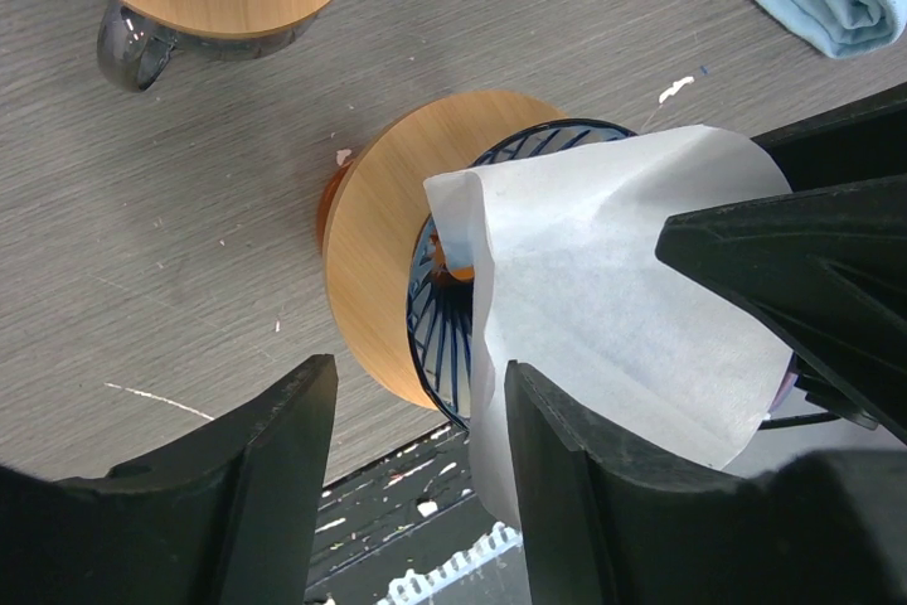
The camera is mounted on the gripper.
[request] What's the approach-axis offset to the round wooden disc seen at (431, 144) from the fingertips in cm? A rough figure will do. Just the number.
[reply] 8
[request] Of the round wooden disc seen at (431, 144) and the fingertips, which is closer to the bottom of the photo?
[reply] The fingertips
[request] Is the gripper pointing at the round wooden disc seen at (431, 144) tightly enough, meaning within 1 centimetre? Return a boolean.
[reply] False
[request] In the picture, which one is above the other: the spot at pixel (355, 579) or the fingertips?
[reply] The fingertips
